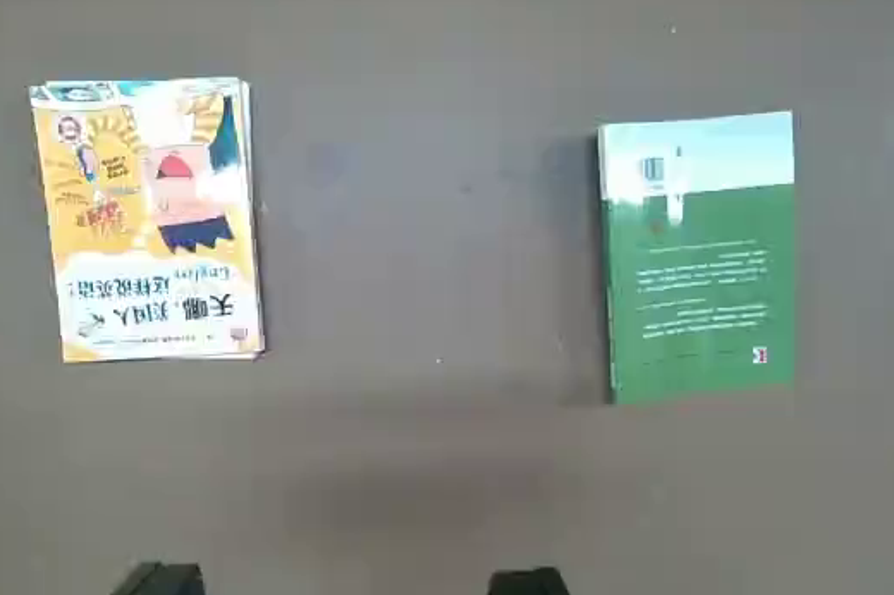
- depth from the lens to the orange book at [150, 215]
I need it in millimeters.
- The camera sees the orange book at [150, 215] at a depth of 568 mm.
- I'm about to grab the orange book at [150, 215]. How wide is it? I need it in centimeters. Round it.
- The orange book at [150, 215] measures 18 cm across.
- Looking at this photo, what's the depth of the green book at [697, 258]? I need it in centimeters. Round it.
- Measured from the camera, the green book at [697, 258] is 58 cm away.
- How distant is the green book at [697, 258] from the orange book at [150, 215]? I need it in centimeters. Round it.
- The orange book at [150, 215] and the green book at [697, 258] sit about 48 cm from each other.
